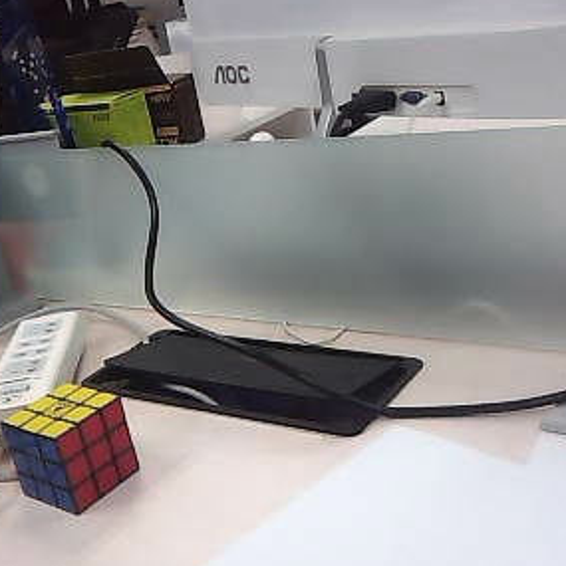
**Question:** I'd like to know the width of the colored cube near (x=72, y=449). Use millimeters.
**Answer:** 77 mm

**Question:** If I drew a straight line from the colored cube near (x=72, y=449) to the power strip near (x=40, y=356), how long would it be, in millimeters?
**Answer:** 176 mm

**Question:** Is the colored cube near (x=72, y=449) nearer the camera than the power strip, or is it the reverse?
**Answer:** the colored cube

